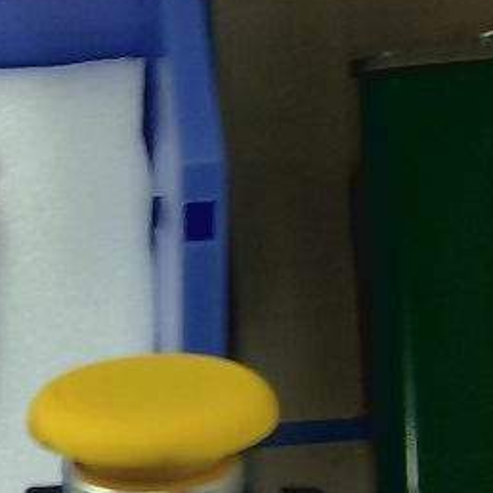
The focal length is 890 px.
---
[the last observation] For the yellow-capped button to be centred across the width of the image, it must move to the right.
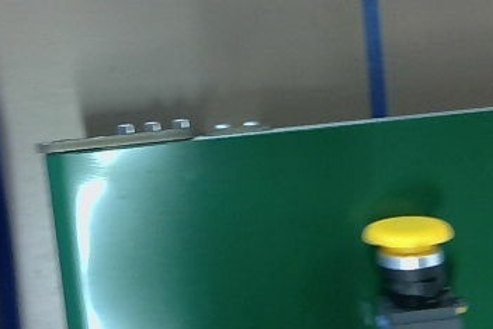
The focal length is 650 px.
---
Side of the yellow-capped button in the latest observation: right.
